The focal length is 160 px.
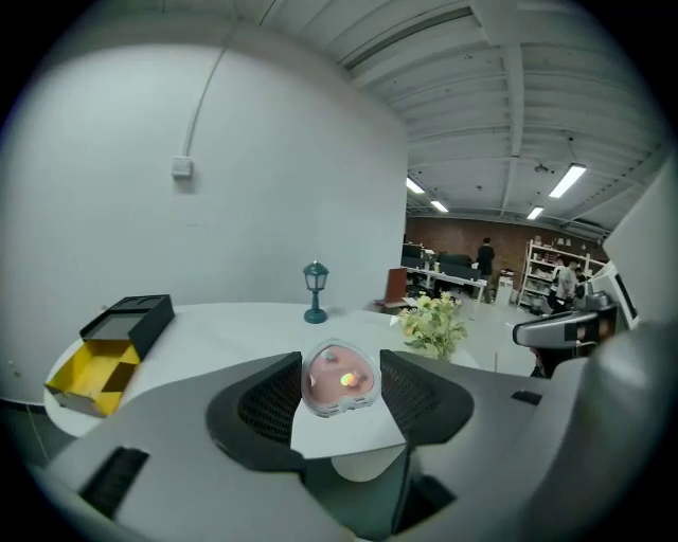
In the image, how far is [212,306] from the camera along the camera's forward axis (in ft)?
1.670

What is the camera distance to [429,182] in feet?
10.829

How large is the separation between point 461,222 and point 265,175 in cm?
587.1

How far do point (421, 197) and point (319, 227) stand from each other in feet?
15.227

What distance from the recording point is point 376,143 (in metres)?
1.236

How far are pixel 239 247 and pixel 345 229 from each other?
75.2 cm

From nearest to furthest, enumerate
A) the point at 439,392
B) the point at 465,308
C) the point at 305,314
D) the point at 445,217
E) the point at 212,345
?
the point at 439,392 → the point at 212,345 → the point at 305,314 → the point at 465,308 → the point at 445,217

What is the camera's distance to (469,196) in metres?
3.409

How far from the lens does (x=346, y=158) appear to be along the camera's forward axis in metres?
1.063

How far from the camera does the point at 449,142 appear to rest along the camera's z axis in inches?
66.06

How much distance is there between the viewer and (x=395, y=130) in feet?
4.586

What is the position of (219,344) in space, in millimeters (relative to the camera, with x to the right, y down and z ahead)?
(-307, 181, 334)

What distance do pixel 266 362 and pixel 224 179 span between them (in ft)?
3.000

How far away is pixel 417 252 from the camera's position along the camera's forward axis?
3517mm

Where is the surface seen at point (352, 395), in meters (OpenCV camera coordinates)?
(0.008, 0.073, 0.083)

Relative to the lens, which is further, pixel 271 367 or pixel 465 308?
pixel 465 308

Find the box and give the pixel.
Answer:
(105,357)

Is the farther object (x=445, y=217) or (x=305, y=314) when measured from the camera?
(x=445, y=217)
